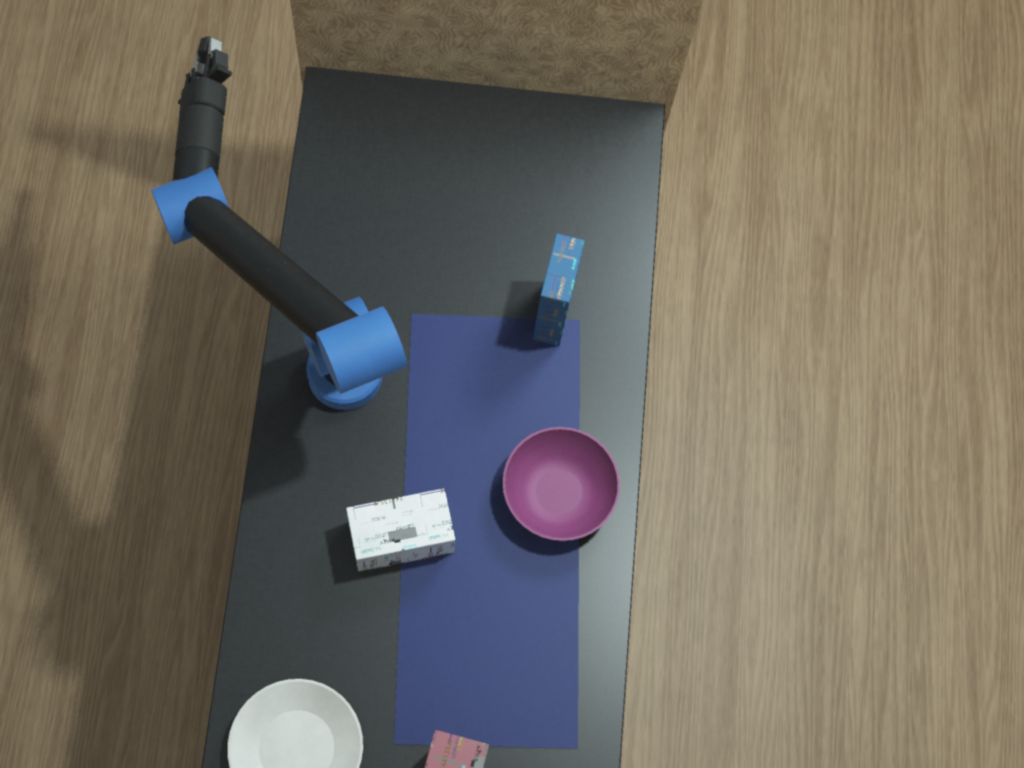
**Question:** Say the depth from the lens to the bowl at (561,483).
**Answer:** 217 centimeters

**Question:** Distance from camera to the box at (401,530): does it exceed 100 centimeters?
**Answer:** Yes

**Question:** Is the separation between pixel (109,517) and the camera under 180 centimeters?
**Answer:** No

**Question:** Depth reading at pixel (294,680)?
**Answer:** 205 centimeters

